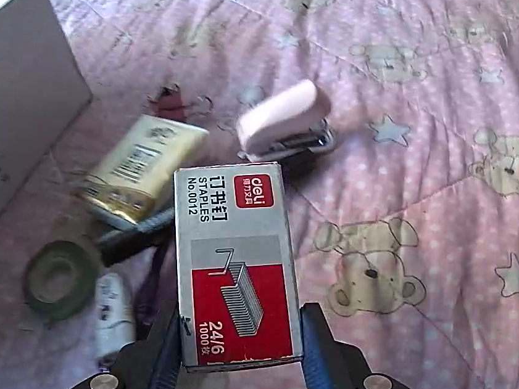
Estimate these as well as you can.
the white box located at column 238, row 298 est. width:
3.6 cm
